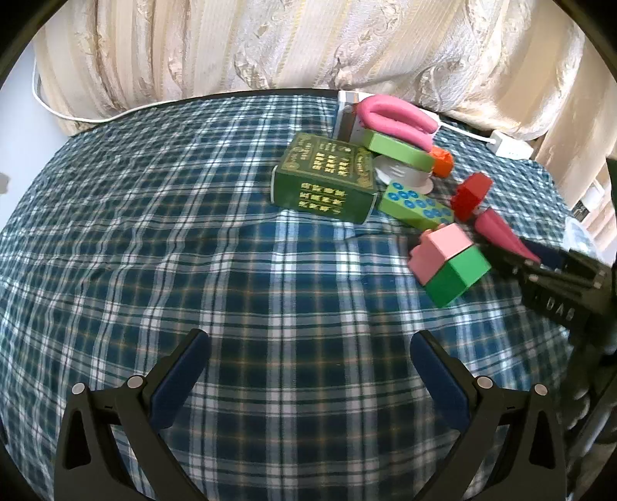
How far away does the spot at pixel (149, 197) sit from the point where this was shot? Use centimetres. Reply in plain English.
Roughly 17.0 cm.
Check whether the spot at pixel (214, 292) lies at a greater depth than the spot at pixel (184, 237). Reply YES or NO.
NO
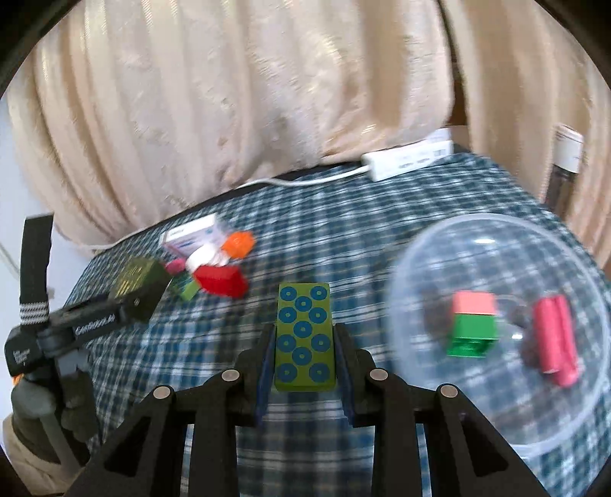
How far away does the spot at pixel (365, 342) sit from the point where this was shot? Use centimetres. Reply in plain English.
Roughly 17.9 cm.
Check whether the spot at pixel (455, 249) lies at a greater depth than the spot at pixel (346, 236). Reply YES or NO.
NO
